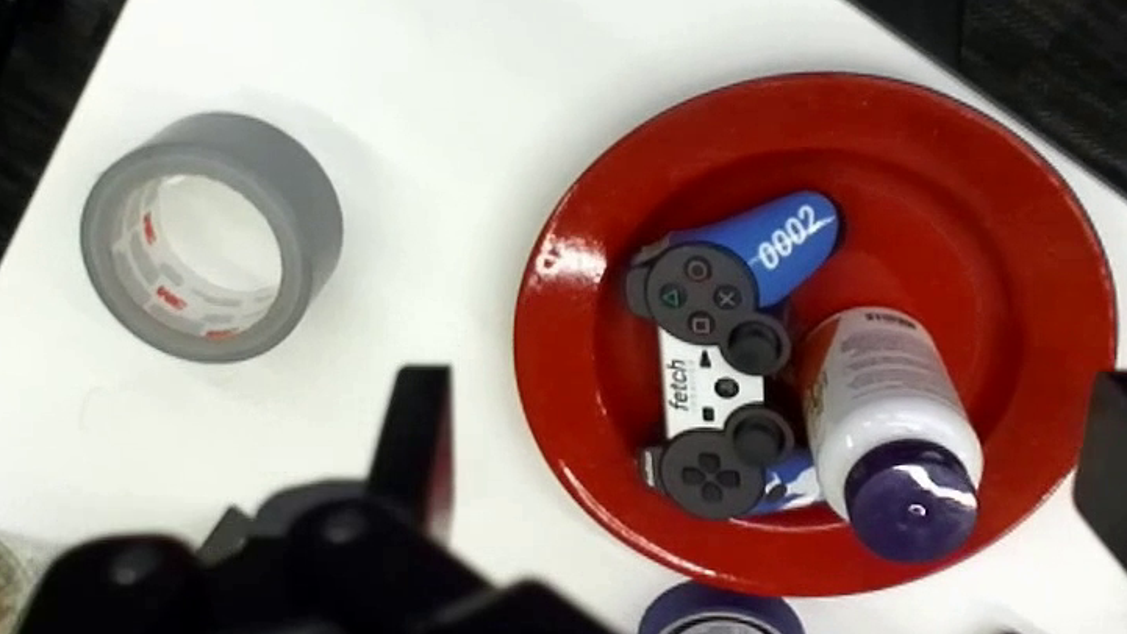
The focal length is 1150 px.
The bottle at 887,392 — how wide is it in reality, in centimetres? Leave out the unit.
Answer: 6.2
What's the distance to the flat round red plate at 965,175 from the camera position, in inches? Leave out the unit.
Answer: 19.0
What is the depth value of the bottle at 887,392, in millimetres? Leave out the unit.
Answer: 455
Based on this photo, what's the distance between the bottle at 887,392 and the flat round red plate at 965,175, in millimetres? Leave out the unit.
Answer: 102
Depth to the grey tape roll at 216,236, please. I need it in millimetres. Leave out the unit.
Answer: 539
